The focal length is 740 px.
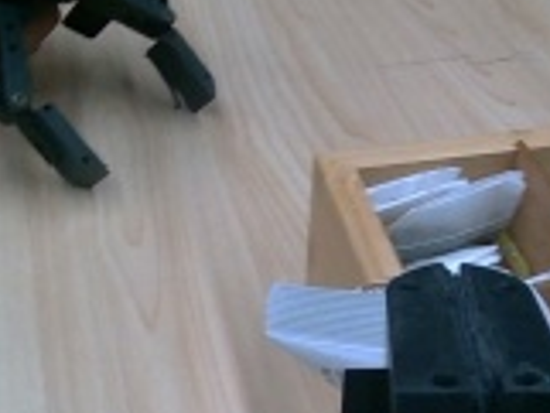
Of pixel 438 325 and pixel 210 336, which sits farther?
pixel 210 336

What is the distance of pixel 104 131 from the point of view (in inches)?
15.96

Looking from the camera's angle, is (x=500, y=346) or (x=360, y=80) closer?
(x=500, y=346)

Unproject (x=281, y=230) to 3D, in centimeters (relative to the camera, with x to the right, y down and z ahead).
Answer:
(0.4, 1.2, 35.3)

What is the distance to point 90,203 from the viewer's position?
1.193ft

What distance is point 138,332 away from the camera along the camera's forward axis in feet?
1.008

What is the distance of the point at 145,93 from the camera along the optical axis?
16.93 inches

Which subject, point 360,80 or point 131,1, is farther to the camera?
point 360,80

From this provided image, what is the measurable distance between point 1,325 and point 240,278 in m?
0.096

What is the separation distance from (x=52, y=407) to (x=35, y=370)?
0.064 feet

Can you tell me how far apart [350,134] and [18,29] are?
166mm

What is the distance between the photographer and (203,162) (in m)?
0.389

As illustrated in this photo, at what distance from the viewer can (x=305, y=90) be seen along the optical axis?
439mm

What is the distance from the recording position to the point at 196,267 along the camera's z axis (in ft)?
1.095

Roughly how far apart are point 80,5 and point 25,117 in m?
0.076

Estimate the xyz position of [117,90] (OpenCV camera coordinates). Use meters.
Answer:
(-0.084, -0.063, 0.433)

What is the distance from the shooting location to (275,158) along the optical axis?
1.285 ft
